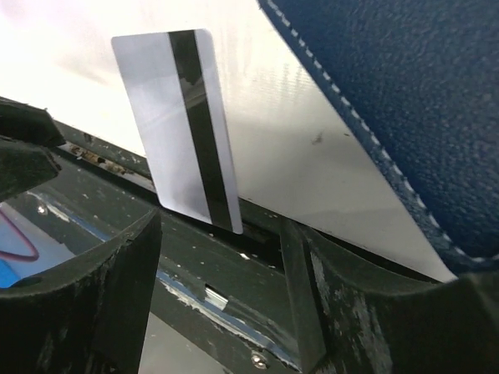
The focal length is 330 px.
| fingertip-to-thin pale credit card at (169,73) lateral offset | left: 18 mm |
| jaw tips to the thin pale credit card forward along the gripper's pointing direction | 28 mm |
